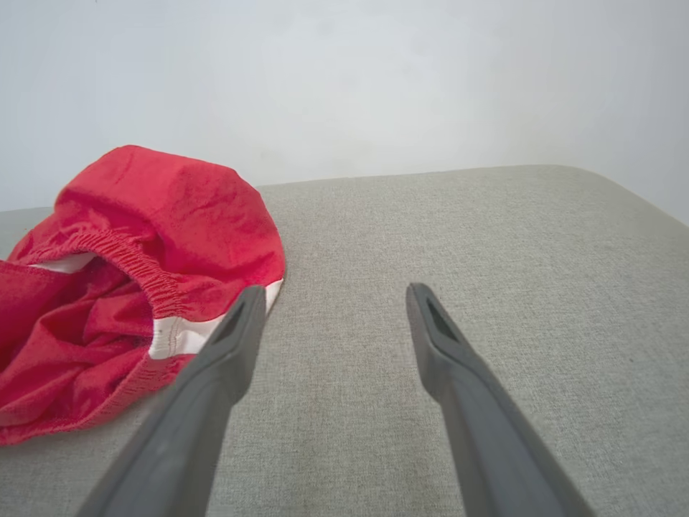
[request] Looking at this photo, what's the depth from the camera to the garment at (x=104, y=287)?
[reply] 8.8 inches
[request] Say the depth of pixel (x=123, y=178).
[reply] 9.2 inches
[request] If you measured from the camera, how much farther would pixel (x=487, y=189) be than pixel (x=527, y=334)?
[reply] 7.5 inches
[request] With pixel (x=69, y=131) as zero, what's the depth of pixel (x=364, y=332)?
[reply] -15.0 inches
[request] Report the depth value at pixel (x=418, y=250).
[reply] 12.0 inches
